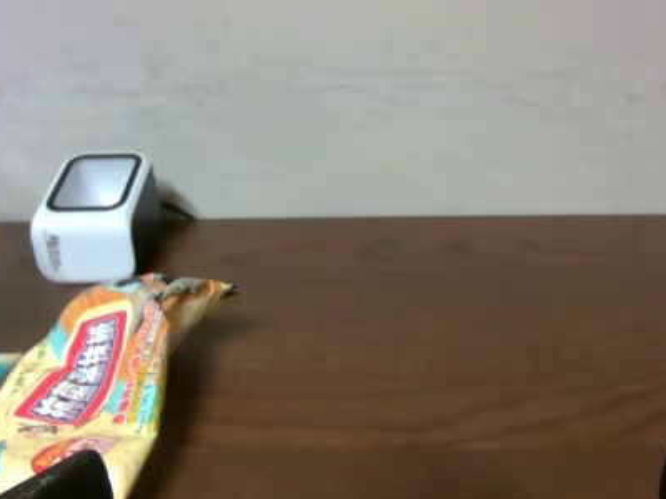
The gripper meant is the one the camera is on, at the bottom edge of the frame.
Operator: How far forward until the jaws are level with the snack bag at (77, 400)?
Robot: Approx. 180mm.
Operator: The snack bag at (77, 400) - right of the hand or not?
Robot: No.
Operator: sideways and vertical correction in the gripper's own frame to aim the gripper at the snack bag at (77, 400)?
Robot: 170mm to the left; 109mm down.
